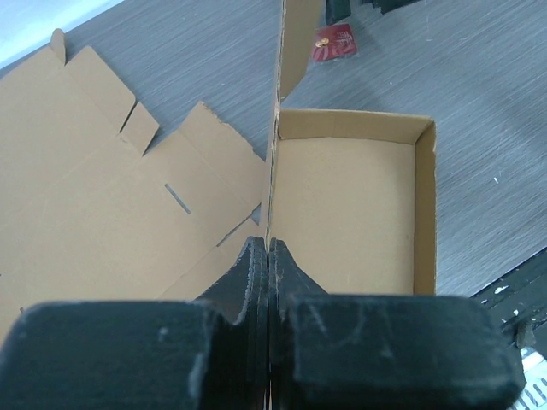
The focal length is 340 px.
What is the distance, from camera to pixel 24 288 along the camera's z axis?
456 mm

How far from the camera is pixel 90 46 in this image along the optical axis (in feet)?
1.823

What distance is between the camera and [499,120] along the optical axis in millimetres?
448

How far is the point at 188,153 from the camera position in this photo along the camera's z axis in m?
0.486

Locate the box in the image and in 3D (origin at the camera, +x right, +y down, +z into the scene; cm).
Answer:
[93,196], at (-26.2, -1.4, 48.4)

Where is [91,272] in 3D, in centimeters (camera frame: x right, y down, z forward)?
(-24.9, 8.9, 45.2)

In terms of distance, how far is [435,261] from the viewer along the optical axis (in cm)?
37.1

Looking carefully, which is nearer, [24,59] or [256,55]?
[256,55]

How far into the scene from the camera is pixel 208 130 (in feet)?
1.619

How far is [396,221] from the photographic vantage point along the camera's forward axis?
1.371 ft

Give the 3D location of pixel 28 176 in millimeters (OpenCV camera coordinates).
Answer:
(-375, -46, 506)

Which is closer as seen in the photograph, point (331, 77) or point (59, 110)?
point (331, 77)

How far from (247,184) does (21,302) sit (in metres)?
0.346

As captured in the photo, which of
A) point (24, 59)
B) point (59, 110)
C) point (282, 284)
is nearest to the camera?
point (282, 284)

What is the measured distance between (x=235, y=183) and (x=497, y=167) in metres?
0.344

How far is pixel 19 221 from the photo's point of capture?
0.486 meters

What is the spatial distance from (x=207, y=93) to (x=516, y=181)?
44.5 cm

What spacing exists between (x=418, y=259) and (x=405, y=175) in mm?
108
